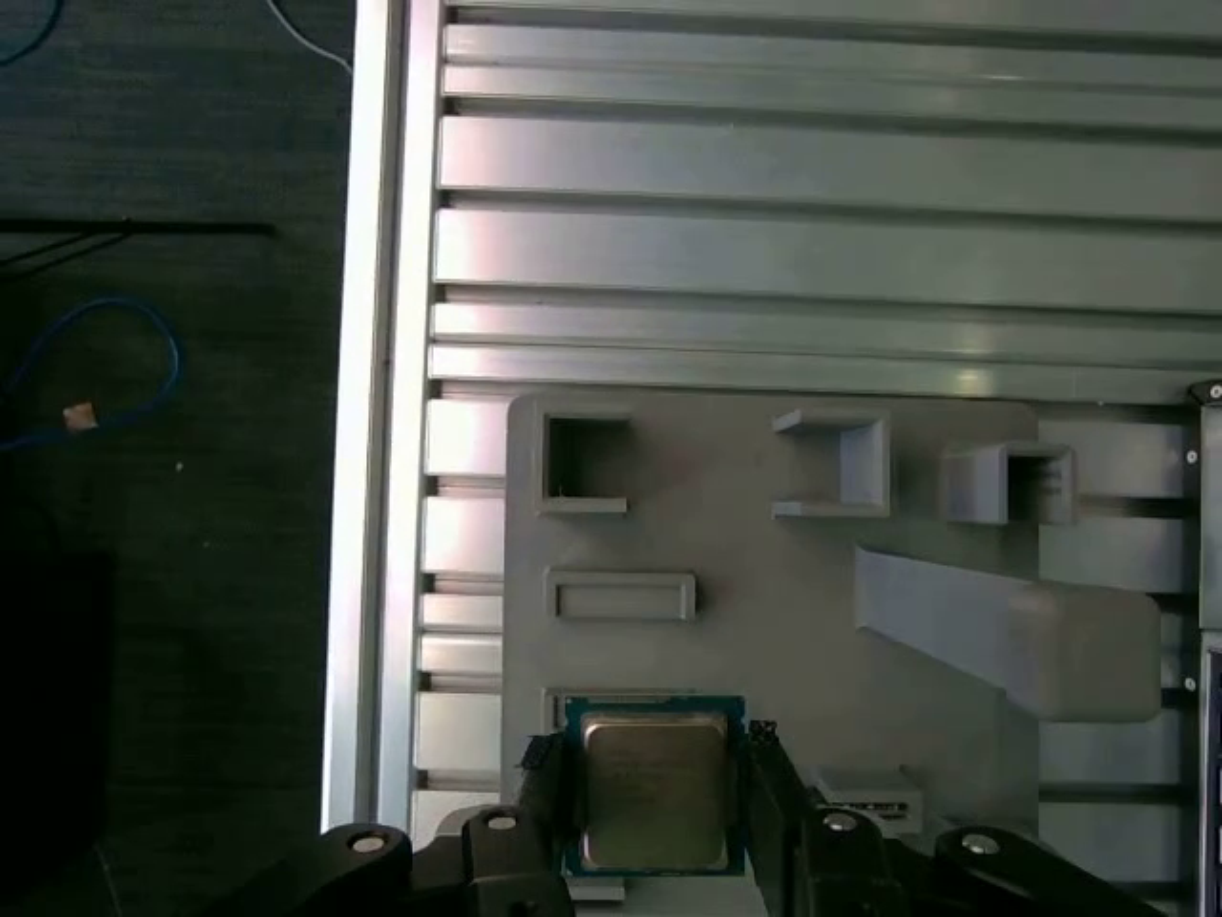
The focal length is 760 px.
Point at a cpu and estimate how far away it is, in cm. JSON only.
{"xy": [653, 774], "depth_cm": 14.8}
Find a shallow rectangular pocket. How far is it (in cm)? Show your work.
Location: (621, 598)
Edge pixels: (544, 593), (695, 597)
Size in pixels = sqrt((695 - 544)^2 + (597 - 593)^2) = 151 px
Actual size ≈ 5.8 cm
Distance = focal length * actual size / size in pixels = 760 * 5.8 / 151 = 29.2 cm
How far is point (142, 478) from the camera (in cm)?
115.3
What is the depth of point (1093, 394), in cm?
31.7
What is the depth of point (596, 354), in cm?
31.3
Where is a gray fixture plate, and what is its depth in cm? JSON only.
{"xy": [764, 633], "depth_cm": 30.4}
